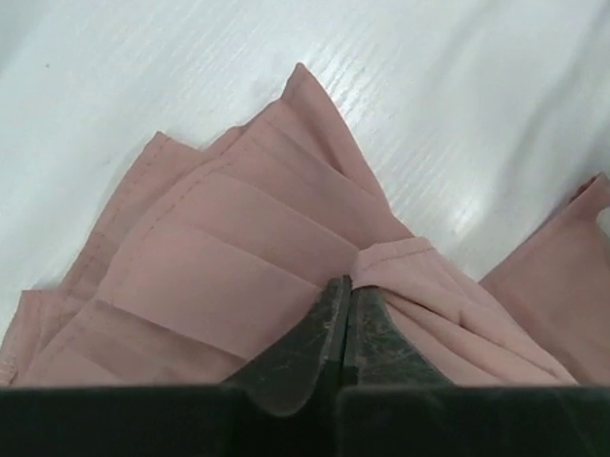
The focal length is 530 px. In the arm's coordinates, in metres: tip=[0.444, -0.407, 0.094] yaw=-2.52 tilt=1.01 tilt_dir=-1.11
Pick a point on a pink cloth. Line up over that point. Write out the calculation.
Pink cloth: pixel (214, 246)
Spot straight below the gripper: (317, 289)
Error right in the picture ≈ -0.040 m
Error up in the picture ≈ 0.015 m
Picture right, in the arm's axes = (cos(yaw), sin(yaw)) = (cos(-2.52), sin(-2.52)) = (-0.813, -0.582)
Picture up, in the arm's axes = (-sin(yaw), cos(yaw)) = (0.582, -0.813)
Move = error right × picture right + error up × picture up = -0.040 × (-0.813, -0.582) + 0.015 × (0.582, -0.813) = (0.041, 0.011) m
Goal = tip + move = (0.444, -0.407) + (0.041, 0.011) = (0.485, -0.396) m
Distance to move = √(0.041² + 0.011²) = 0.042 m
Lined up to begin with (within 0.02 m)? 0.042 ≥ 0.02, so no
